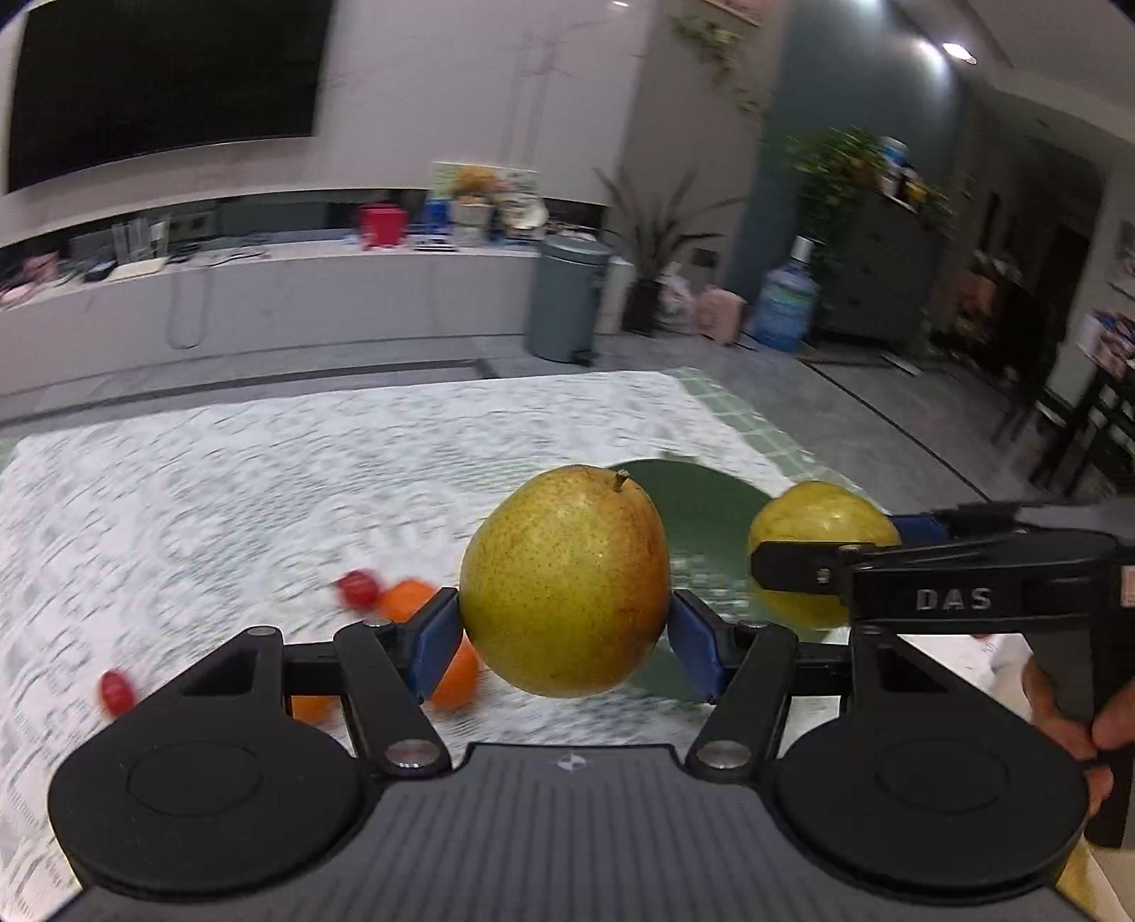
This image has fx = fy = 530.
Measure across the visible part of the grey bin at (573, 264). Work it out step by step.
Real size ~ 23.2 cm
Opposite edges: (532, 292), (600, 305)
Size in pixels = sqrt((600 - 532)**2 + (305 - 292)**2) = 69 px
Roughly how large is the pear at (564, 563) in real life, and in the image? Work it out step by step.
Real size ~ 6.2 cm
Opposite edges: (564, 467), (564, 696)
Size in pixels = 696 - 467 = 229 px
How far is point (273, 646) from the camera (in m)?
0.084
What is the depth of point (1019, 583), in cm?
9.3
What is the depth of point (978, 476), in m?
1.777
